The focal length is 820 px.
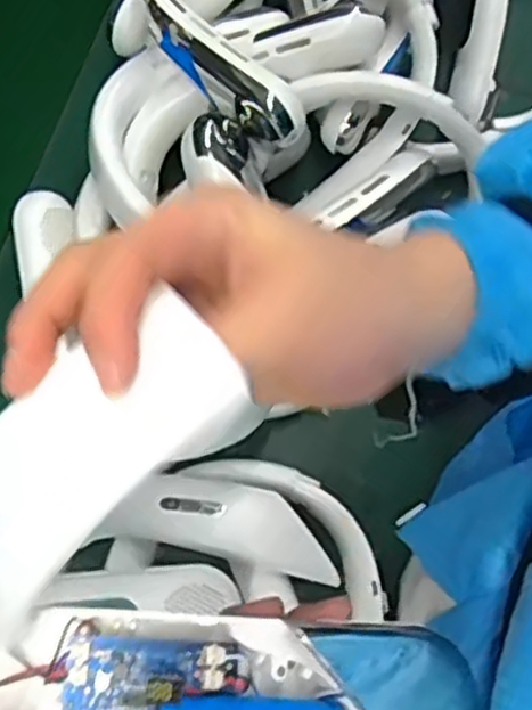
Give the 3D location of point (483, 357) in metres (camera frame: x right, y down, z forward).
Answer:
(0.075, 0.001, 0.288)

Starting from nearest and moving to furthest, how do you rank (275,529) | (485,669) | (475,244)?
(475,244)
(485,669)
(275,529)

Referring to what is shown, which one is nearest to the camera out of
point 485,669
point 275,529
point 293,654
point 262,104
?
point 293,654

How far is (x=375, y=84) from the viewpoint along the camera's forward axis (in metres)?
0.531

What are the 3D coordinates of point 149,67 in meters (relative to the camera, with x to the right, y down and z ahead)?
(-0.080, -0.197, 0.554)

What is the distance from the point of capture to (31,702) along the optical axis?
288mm

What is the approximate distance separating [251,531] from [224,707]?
0.247 metres

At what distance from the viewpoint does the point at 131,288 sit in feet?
0.703

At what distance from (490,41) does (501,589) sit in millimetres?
424

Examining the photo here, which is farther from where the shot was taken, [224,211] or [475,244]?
[475,244]

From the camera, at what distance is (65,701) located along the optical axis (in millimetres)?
285

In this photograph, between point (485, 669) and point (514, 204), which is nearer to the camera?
point (514, 204)

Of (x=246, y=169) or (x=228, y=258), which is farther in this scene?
(x=246, y=169)

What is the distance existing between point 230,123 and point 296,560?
0.279 m

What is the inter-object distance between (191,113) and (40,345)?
0.371m

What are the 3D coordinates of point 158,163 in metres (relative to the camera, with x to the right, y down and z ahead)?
(-0.074, -0.133, 0.563)

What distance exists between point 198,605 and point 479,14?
1.574 ft

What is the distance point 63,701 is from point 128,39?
19.06 inches

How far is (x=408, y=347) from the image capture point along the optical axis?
269 mm

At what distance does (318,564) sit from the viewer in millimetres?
536

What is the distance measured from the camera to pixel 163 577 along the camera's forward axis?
479 millimetres

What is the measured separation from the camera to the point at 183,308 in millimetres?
229

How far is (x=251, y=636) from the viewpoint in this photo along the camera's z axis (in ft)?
0.983
